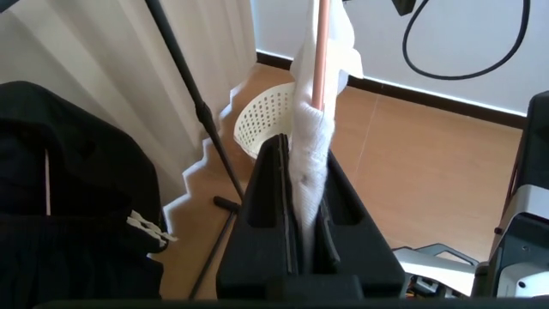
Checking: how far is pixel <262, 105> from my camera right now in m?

1.35

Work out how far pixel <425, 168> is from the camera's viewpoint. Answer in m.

1.39

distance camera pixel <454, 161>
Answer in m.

1.39

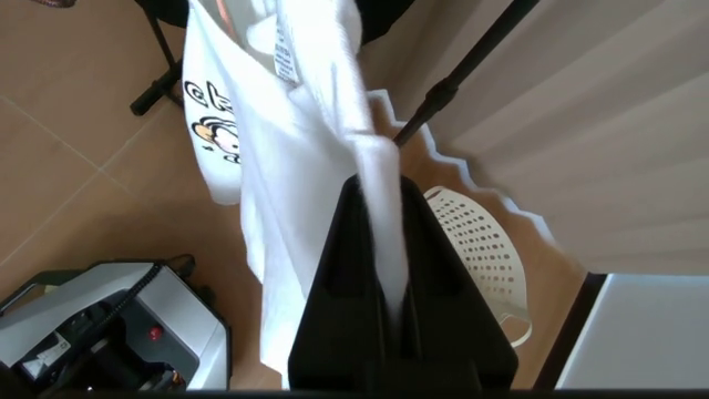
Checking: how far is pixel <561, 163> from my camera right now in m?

1.02

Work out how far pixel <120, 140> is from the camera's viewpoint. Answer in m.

1.19

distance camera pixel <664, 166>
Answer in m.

0.82

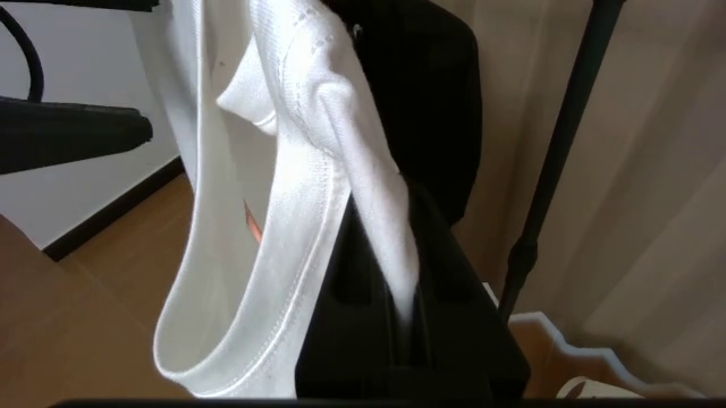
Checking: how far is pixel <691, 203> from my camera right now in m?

0.66

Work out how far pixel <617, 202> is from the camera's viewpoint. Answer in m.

0.79

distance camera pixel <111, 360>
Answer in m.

1.29

